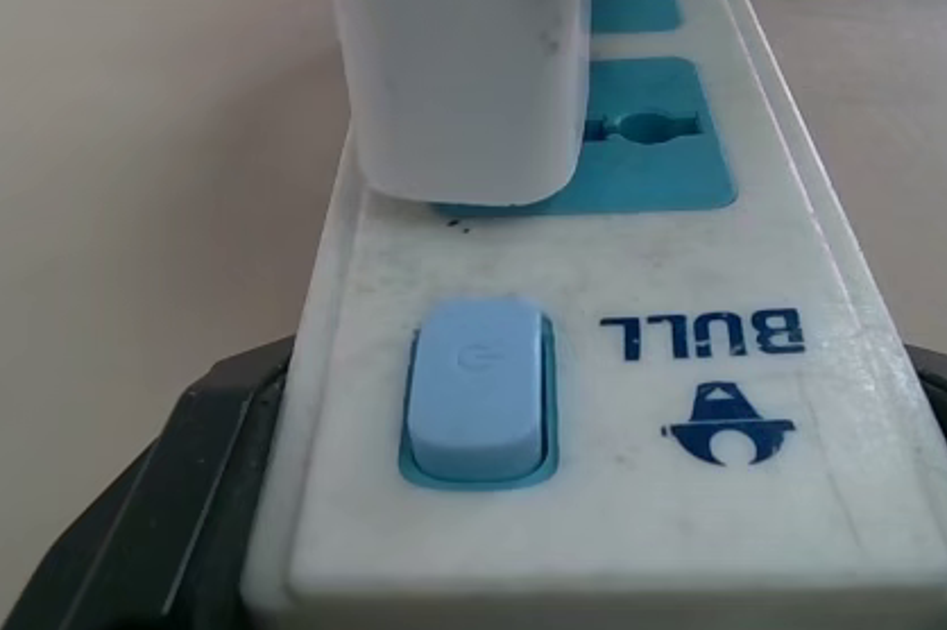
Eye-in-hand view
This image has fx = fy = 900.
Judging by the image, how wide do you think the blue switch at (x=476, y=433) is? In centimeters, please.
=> Maybe 1.1 centimeters.
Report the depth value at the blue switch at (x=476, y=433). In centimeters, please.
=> Depth: 6.9 centimeters.
